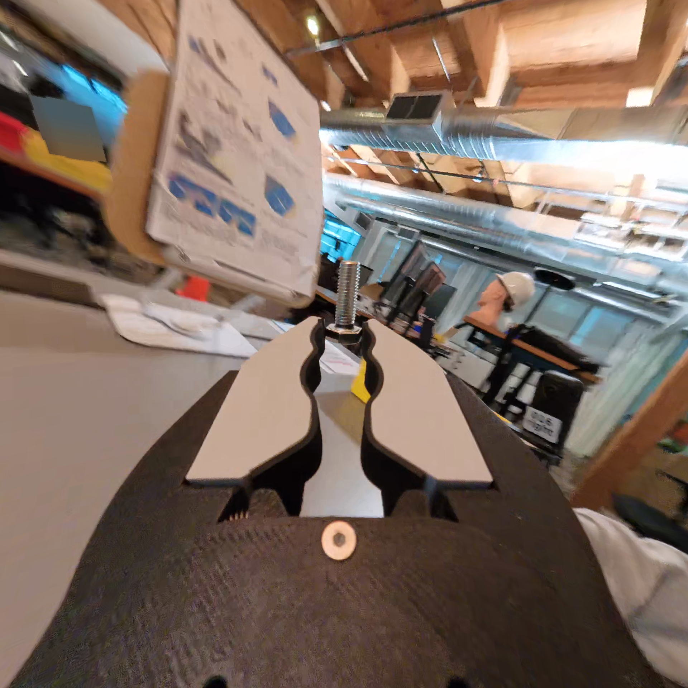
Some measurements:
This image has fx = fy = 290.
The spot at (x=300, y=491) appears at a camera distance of 28 centimeters.
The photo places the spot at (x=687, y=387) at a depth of 203 centimeters.
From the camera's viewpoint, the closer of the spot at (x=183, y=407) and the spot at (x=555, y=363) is the spot at (x=183, y=407).
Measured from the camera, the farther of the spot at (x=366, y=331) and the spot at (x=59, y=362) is the spot at (x=59, y=362).
